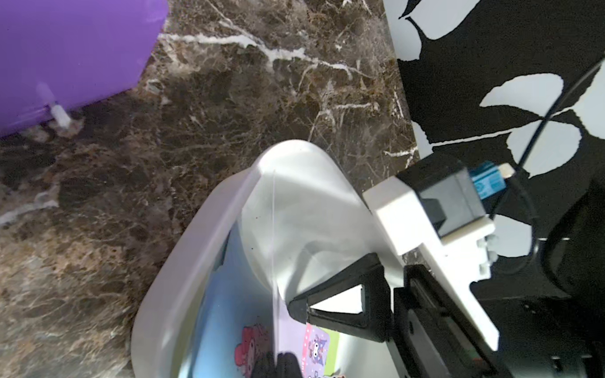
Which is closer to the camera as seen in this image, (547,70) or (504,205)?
(547,70)

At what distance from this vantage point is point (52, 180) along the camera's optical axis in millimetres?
134

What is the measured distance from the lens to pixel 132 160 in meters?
0.16

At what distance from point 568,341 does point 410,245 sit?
97mm

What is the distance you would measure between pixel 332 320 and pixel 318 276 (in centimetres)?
4.0

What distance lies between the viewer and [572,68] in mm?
440

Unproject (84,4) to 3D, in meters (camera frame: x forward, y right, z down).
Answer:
(0.083, -0.065, -0.051)

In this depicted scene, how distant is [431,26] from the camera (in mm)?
513

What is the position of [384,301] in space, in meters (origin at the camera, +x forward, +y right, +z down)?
(0.239, 0.062, 0.083)

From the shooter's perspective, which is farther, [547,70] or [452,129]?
[452,129]

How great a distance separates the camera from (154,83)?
0.18m

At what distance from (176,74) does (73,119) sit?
71 mm

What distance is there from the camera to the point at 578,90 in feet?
1.46

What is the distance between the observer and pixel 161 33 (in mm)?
188

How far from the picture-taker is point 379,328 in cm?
23.9

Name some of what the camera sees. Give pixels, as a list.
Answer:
- blue sheet [215,354]
- box wall [174,290]

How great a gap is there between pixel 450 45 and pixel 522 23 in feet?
0.29
